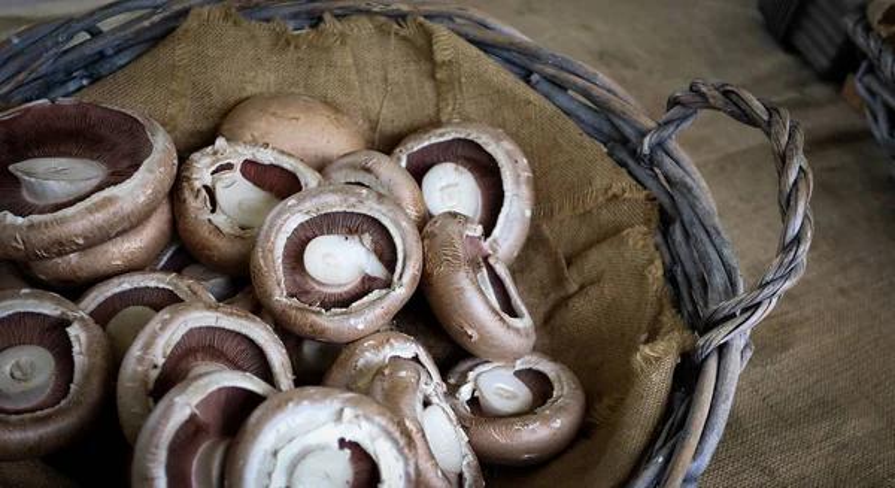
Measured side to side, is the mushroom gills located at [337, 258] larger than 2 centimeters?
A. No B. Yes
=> B. Yes
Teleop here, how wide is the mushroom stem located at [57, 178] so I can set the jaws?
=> 2 centimeters.
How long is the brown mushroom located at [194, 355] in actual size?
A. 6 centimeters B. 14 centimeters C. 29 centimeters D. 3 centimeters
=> A. 6 centimeters
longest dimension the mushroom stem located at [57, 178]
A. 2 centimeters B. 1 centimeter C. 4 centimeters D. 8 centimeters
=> C. 4 centimeters
